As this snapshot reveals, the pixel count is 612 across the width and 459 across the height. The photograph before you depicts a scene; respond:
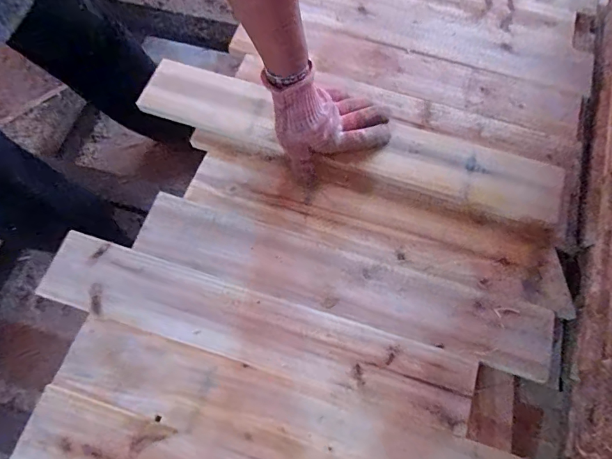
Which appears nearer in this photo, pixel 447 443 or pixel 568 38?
pixel 447 443

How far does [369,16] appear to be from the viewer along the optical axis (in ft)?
2.138

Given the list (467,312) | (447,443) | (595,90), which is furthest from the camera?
(595,90)

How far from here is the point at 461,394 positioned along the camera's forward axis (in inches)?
17.84

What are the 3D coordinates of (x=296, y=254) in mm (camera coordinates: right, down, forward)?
(-11, 30, 514)

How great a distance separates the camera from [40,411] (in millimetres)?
447

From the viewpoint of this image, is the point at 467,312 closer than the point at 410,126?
Yes

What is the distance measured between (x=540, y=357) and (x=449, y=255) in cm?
14.6

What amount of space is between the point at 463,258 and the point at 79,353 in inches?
17.62

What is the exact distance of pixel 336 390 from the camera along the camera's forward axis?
17.92 inches

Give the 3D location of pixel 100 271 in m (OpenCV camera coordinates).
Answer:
(-0.240, 0.049, 0.508)

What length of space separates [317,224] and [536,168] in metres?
0.294

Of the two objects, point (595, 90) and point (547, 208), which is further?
point (595, 90)

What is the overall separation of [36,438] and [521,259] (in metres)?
0.564

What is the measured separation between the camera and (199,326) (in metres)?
0.481

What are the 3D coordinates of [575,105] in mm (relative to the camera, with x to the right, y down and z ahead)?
(388, -178, 602)

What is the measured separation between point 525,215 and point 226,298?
381 mm

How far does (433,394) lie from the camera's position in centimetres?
45.2

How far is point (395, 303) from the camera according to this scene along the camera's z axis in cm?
49.1

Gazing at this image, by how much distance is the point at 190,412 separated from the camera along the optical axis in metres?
0.448

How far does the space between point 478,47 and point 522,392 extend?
482 millimetres

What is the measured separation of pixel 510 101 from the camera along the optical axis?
597mm

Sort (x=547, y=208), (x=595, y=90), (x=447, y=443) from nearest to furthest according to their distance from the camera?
1. (x=447, y=443)
2. (x=547, y=208)
3. (x=595, y=90)
